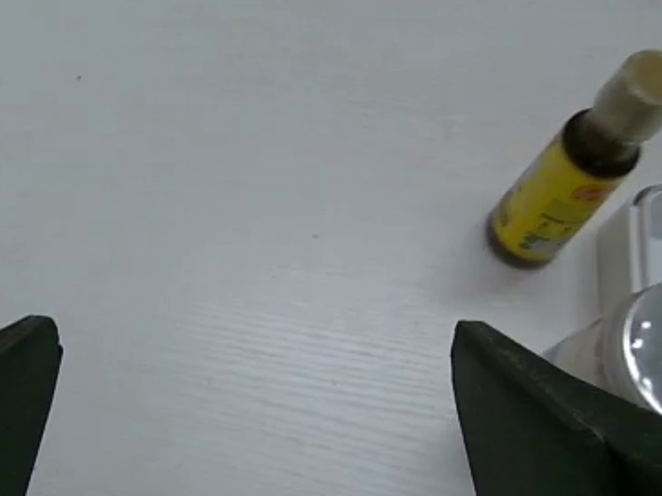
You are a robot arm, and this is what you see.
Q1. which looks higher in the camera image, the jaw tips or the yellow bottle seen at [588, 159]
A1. the yellow bottle seen at [588, 159]

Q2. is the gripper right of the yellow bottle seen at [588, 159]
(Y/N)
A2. N

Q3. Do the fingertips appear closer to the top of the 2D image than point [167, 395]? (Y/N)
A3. Y

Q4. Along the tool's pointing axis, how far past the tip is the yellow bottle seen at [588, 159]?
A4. 14.9 cm

